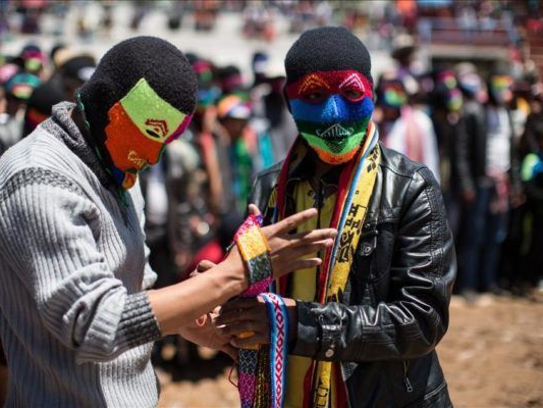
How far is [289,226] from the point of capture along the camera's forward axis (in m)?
2.09

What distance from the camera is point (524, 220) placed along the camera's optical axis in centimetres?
868

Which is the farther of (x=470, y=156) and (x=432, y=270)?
(x=470, y=156)

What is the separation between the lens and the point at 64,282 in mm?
1828

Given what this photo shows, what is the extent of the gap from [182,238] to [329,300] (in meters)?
3.76

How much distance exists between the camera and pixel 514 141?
8.61m

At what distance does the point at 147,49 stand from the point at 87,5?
35106mm

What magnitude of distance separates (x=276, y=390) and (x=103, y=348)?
69cm

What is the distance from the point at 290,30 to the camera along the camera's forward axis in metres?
35.1

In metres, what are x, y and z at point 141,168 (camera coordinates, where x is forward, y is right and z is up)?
(2.22, -0.40, 0.11)

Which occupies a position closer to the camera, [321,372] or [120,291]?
[120,291]

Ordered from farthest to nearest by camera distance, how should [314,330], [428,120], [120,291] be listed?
1. [428,120]
2. [314,330]
3. [120,291]

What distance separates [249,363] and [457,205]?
6218 millimetres

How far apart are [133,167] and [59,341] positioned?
544mm

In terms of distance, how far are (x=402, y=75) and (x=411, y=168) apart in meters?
6.47

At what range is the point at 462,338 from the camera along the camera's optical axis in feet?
23.1

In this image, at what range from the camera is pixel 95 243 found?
1987 mm

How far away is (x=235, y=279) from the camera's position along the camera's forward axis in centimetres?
201

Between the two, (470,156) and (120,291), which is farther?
(470,156)

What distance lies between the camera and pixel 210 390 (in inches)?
228

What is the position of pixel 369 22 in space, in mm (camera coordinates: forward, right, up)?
(35079, 4671, 8639)

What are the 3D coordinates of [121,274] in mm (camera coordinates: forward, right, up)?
(2190, -449, -212)

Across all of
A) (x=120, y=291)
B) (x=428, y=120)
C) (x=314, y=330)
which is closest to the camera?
(x=120, y=291)
